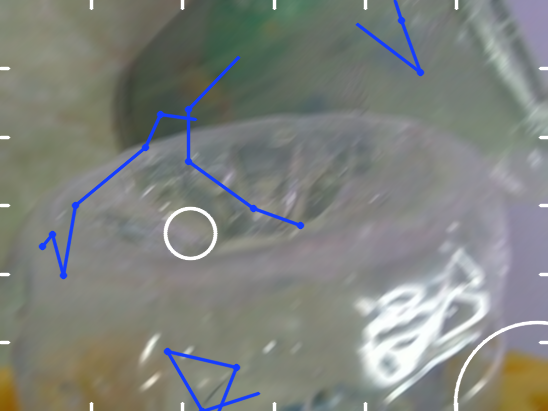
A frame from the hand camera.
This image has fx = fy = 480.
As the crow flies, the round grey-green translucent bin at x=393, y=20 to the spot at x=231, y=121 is 13 cm.
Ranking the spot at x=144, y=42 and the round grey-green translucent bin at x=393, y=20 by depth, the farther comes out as the spot at x=144, y=42.
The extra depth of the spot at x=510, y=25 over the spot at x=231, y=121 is 9 cm.
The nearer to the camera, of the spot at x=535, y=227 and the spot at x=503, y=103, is the spot at x=503, y=103.
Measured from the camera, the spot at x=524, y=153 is 27 cm away.
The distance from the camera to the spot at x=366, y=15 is 25 cm.
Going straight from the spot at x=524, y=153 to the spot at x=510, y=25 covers 22 cm.
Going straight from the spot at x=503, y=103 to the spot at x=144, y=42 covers 35 cm.
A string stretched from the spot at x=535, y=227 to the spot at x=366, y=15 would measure 43 cm.
